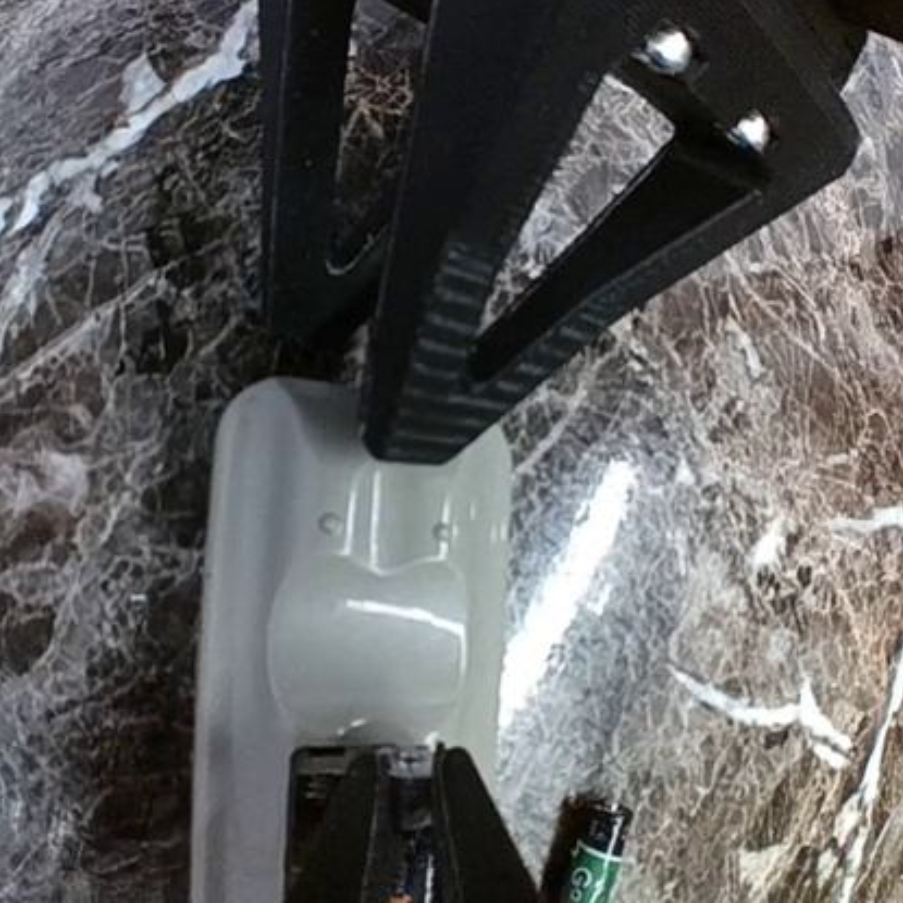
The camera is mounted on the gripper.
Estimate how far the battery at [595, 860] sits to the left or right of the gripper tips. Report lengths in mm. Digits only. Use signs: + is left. -36
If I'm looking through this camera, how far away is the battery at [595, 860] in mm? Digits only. 119
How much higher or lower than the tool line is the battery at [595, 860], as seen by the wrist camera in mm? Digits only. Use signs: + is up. -44
